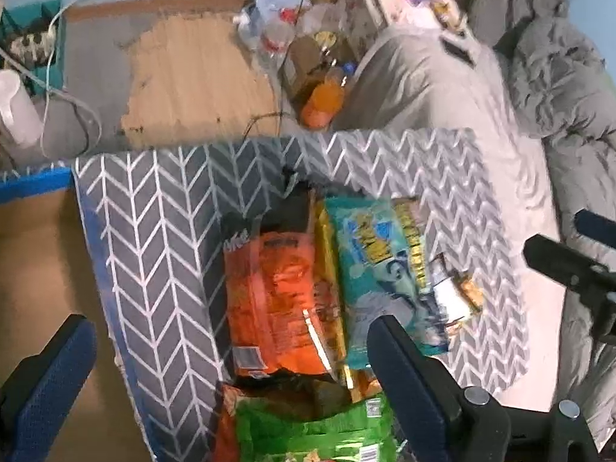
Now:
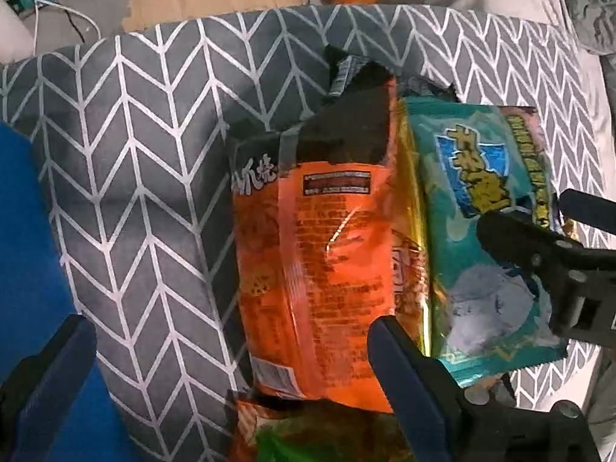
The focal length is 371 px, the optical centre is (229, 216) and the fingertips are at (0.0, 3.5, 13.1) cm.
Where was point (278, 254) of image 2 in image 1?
[250, 280]
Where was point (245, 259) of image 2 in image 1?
[232, 284]
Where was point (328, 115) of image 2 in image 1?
[280, 208]
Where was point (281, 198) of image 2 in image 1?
[251, 251]
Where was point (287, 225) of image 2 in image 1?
[255, 264]
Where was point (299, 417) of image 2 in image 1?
[265, 396]
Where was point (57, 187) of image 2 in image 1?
[113, 243]
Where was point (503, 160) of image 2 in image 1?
[389, 230]
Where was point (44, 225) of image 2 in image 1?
[103, 266]
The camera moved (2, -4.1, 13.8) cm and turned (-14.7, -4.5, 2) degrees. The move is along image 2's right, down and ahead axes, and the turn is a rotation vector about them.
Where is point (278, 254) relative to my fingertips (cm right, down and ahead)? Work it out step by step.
In image 1: (250, 280)
Lens distortion: small
Without the rotation = (250, 280) rotated by (14.7, 4.5, -2) degrees = (280, 183)
Parallax in y = 183 - 254 = -71 px
Pixels from centre = 183 - 216 = -33 px
Depth = (focal length · move down - pixels from centre · move ahead) / parallax = (371 · (-4.1) - (-33) · 13.8) / (-71) = (-1521.1 - (-455.4)) / (-71) = -1065.7 / (-71) = 15.0 cm
Right of the camera = (x - centre x) · depth / focal length = (278 - 229) · 15.0 / 371 = 2.0 cm
Down from the camera = (y - centre y) · depth / focal length = (254 - 216) · 15.0 / 371 = 1.5 cm
Offset = (right, down, depth) - fingertips = (2.0, 1.5, 15.0) - (0.0, 3.5, 13.1) = (2.0, -2.0, 1.9) cm
Between the fingers? no
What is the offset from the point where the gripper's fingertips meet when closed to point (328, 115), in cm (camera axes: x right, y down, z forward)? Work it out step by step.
In image 1: (280, 208)
Lens distortion: too large to triangulate
Estimated depth ≈ 15.1 cm
Right of the camera ≈ 4.3 cm
Down from the camera ≈ -4.3 cm
Offset = (right, down, depth) - fingertips = (4.3, -4.3, 15.1) - (0.0, 3.5, 13.1) = (4.3, -7.8, 2.0) cm
Between the fingers? no
